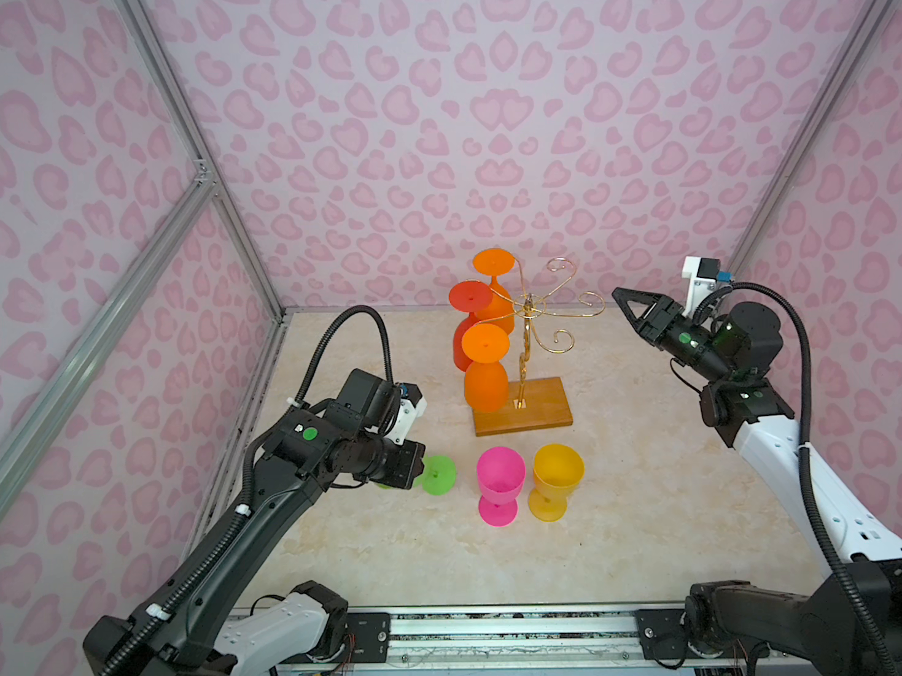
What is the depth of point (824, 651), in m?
0.430
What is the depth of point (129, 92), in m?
0.750
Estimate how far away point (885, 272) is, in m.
0.771
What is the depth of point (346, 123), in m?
0.896
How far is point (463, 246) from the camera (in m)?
1.119
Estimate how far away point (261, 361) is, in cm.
117.9
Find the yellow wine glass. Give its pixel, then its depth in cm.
(557, 472), 82.9 cm
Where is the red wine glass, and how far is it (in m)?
(472, 297), 0.778 m
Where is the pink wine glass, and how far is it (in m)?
(500, 470), 0.820 m
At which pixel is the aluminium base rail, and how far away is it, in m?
(570, 645), 0.745 m
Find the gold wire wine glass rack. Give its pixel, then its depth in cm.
(530, 308), 78.8 cm
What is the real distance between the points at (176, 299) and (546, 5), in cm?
84.4
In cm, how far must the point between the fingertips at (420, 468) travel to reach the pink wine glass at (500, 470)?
16.2
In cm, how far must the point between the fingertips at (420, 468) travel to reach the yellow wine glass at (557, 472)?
25.8
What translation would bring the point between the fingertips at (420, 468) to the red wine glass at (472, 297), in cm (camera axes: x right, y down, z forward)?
8.3, -27.8, 4.6
